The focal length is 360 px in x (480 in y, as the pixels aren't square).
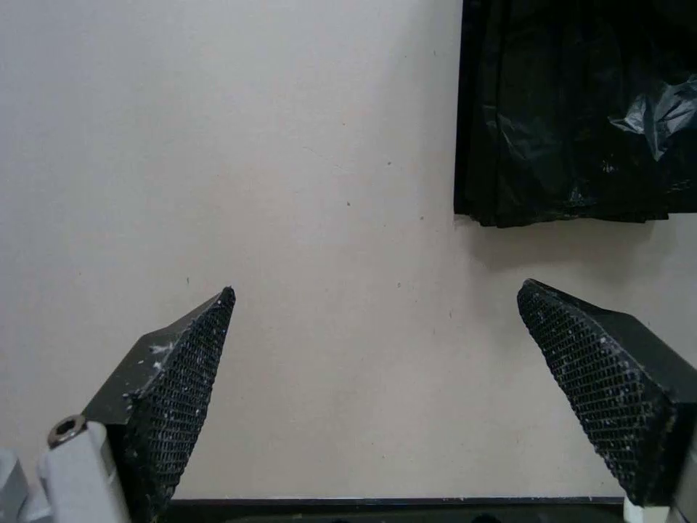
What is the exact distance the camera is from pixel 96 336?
1.903ft

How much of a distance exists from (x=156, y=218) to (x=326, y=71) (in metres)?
0.309

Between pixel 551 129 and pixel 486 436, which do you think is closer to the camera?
pixel 551 129

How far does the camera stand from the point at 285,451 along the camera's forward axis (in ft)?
1.916

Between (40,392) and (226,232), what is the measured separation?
40.4cm

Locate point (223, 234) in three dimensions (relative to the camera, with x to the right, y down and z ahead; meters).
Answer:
(-0.192, -0.035, 0.540)

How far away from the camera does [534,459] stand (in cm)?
55.5

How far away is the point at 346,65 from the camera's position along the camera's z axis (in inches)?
19.37

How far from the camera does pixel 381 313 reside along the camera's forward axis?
0.541 metres

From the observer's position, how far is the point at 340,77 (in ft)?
1.626

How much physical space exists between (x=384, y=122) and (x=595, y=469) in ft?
1.698

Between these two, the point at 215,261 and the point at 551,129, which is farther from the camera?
the point at 215,261

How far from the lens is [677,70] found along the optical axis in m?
0.391

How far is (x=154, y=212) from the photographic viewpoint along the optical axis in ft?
1.782

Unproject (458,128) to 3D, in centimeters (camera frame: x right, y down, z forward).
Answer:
(15.2, -14.2, 49.0)

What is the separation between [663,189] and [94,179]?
30.45 inches

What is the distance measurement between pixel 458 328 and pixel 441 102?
24.8cm

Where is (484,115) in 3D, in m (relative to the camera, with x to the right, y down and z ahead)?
(0.160, -0.133, 0.415)

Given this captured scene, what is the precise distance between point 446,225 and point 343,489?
36.3 centimetres

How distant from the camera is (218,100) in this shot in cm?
51.3

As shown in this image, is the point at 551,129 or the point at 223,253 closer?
the point at 551,129
